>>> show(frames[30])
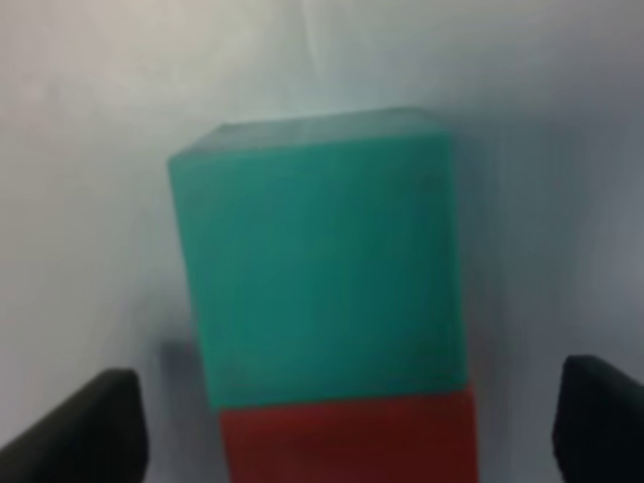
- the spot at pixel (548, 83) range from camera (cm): 12.4
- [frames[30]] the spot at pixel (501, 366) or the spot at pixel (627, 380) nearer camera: spot at pixel (627, 380)
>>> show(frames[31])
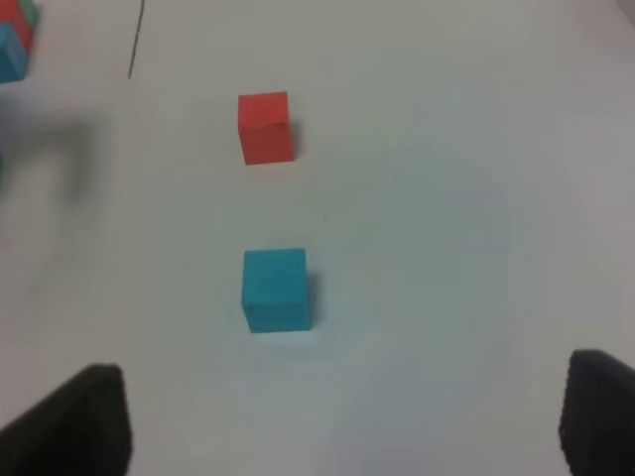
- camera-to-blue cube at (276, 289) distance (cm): 36.6
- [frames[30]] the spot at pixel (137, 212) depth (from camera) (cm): 12.8
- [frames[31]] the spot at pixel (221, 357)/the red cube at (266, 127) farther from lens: red cube at (266, 127)
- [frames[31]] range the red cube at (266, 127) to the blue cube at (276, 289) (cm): 14.4
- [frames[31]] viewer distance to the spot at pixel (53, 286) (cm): 42.8
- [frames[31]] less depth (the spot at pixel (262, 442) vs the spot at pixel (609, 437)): spot at pixel (609, 437)
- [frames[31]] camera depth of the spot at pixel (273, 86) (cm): 54.6
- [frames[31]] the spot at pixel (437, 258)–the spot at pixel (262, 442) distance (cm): 16.9
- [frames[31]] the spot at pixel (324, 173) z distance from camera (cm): 47.3
